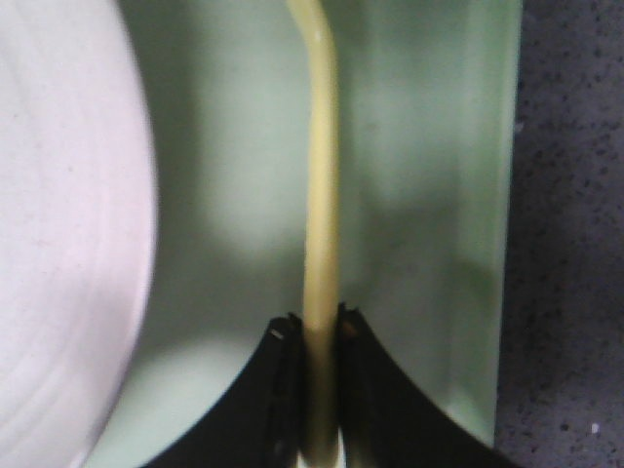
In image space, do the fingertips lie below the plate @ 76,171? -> Yes.
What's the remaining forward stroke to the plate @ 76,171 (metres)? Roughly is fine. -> The plate @ 76,171 is 0.02 m ahead.
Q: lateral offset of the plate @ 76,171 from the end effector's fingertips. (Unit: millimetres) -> 62 mm left, more or less.
